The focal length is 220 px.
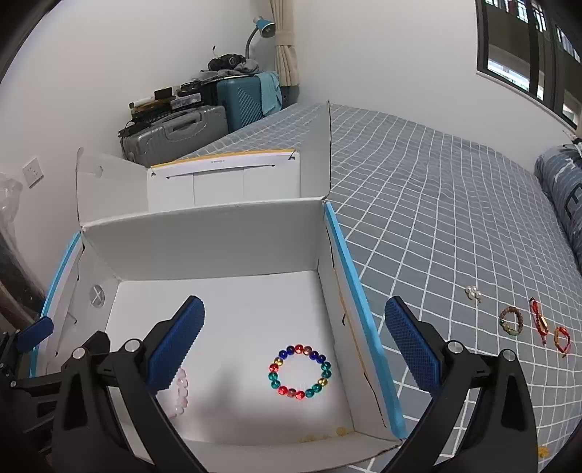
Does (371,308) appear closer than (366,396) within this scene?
No

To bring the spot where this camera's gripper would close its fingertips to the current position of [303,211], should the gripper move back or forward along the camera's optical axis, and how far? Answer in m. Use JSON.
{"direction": "forward", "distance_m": 0.109}

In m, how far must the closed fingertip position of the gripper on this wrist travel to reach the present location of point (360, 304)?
0.049

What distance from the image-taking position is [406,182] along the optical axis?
0.557m

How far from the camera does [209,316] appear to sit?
0.835ft

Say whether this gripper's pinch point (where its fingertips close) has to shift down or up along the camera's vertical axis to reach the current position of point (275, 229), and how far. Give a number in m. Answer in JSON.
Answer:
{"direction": "up", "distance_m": 0.045}

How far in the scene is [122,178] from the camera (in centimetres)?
30.9

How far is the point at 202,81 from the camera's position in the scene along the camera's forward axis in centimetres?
76.0

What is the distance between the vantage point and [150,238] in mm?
232

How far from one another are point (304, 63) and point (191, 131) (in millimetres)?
764

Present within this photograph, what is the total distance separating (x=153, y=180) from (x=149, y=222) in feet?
0.872

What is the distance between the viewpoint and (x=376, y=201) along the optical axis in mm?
473

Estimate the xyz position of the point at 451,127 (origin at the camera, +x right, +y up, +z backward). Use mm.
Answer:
(758, 535, -808)

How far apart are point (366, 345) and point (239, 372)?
0.152m

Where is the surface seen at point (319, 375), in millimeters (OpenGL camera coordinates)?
(24, -148, -206)

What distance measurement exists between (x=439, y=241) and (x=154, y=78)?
46.85 inches

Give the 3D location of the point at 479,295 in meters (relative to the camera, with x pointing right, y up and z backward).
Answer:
(0.294, -0.095, -0.263)

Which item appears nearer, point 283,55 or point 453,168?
point 453,168

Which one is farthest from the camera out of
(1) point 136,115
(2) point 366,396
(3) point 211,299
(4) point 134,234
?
(1) point 136,115

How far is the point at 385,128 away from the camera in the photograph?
84.3 centimetres

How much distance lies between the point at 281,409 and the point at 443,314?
243mm

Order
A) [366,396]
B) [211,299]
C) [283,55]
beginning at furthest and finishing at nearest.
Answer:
[283,55]
[211,299]
[366,396]

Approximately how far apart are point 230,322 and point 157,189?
1.135 ft

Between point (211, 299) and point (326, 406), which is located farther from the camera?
point (211, 299)

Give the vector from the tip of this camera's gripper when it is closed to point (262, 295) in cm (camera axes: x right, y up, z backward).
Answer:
(-4.6, -3.9, -15.1)

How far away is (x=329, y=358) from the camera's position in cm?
22.0

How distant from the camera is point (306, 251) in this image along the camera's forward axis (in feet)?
0.923
